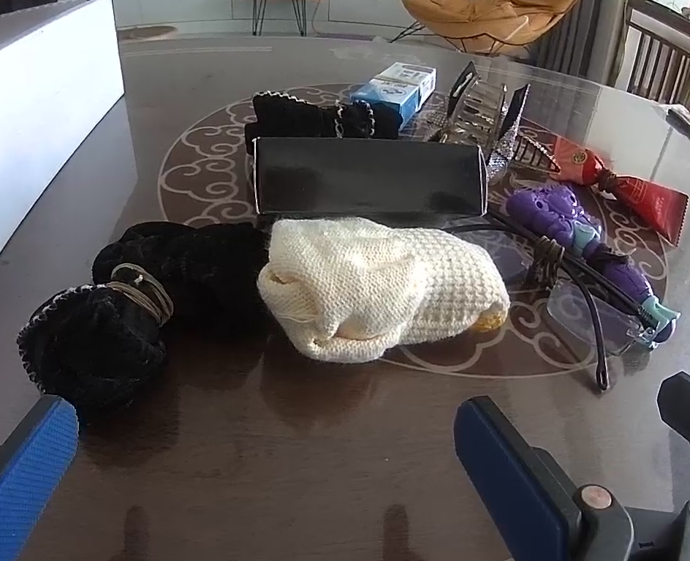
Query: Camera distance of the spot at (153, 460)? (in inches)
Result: ~5.2 in
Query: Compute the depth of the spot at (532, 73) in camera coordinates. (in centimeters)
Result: ~54.9 cm
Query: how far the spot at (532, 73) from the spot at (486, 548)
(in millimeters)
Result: ~607 mm
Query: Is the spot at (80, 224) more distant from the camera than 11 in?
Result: No
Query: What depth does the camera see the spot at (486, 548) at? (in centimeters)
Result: ~12.4 cm
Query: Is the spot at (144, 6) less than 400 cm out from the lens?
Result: Yes
